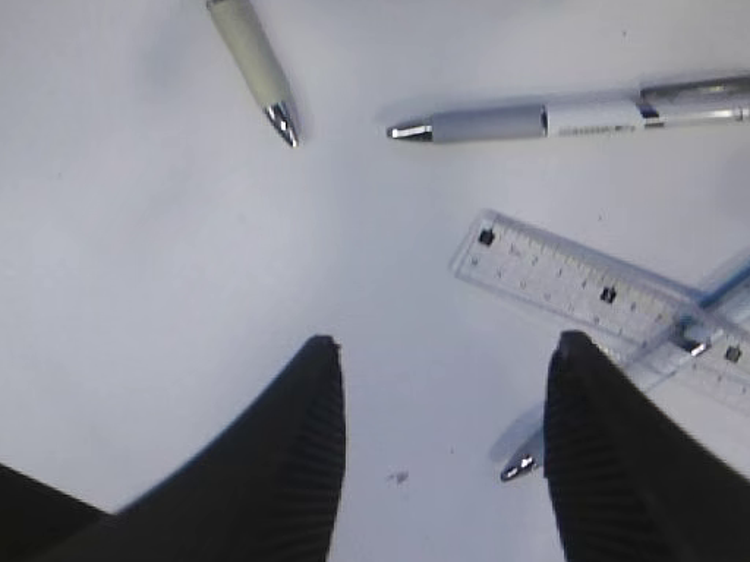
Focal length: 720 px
<question>If the blue pen @ (746, 283) were moved slightly rightward in the frame, would it get farther from the ruler @ (592, 291) in the image?</question>
<answer>yes</answer>
<question>For someone standing across from the camera and looking straight back at it, is the blue pen @ (746, 283) to the left or right of the ruler @ (592, 291)?</question>
<answer>left</answer>
